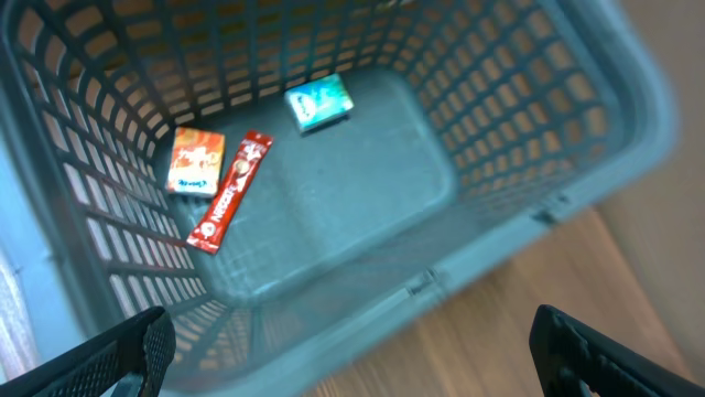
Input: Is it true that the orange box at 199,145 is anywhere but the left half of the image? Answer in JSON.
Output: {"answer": "no"}
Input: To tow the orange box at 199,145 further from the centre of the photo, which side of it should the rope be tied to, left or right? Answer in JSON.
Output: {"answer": "left"}
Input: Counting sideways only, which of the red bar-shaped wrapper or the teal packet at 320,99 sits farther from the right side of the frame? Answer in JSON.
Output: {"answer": "the red bar-shaped wrapper"}
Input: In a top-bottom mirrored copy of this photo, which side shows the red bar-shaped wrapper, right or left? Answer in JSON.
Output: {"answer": "left"}
